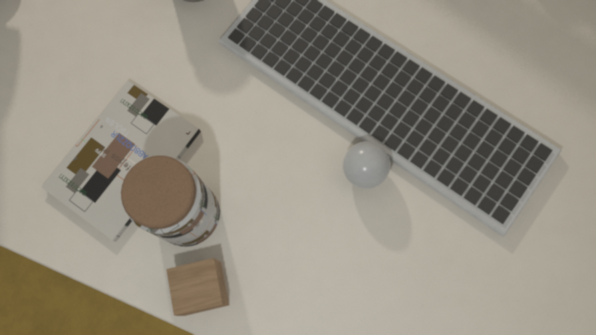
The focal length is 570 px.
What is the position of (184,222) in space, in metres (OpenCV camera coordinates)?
(-0.116, 0.056, 0.585)

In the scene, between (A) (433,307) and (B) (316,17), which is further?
(B) (316,17)

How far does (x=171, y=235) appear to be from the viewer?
60.5 cm

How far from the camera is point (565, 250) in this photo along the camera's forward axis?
2.217 ft

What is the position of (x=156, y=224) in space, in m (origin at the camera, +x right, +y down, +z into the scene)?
(-0.140, 0.057, 0.567)

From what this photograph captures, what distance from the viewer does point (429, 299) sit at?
66.8 centimetres

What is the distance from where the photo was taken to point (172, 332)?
1.451 m

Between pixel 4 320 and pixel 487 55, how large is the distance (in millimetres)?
1356

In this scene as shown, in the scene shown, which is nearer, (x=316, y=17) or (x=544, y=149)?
(x=544, y=149)

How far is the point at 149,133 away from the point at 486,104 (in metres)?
0.423

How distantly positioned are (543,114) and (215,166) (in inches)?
16.42

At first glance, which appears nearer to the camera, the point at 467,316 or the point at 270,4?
the point at 467,316

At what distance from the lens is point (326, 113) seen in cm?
72.0

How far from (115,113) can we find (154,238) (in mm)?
170

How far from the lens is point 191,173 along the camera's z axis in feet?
1.957

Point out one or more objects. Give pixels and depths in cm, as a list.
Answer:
- ball (366, 165): 65.6 cm
- jar (169, 201): 57.3 cm
- block (197, 287): 63.7 cm
- book (114, 155): 72.1 cm

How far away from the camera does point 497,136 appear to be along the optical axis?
2.289ft

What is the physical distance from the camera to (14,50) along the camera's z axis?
77.7 centimetres
